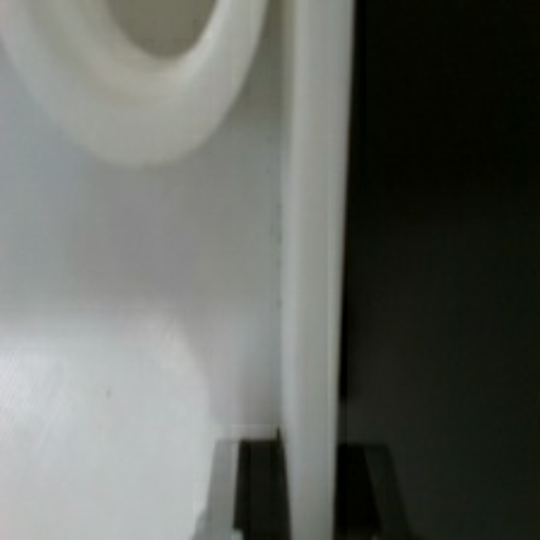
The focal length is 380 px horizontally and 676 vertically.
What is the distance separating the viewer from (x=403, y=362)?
0.318 feet

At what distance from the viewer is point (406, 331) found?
95 mm

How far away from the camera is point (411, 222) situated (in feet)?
0.293

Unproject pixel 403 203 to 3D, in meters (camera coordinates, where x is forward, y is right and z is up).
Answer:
(0.088, 0.030, 0.008)

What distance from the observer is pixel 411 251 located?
0.091 meters

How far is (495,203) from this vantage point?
90mm

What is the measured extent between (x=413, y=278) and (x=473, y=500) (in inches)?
1.78

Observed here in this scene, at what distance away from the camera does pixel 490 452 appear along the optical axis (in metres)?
0.105

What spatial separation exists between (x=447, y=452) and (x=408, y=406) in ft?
0.049

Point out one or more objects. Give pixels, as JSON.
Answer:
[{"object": "wall", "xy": [314, 266]}]

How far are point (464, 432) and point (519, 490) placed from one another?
0.074 feet

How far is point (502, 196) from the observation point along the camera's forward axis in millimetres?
89

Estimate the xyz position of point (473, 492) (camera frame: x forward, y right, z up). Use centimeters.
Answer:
(10.8, 5.6, -3.6)

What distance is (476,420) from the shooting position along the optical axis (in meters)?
0.102
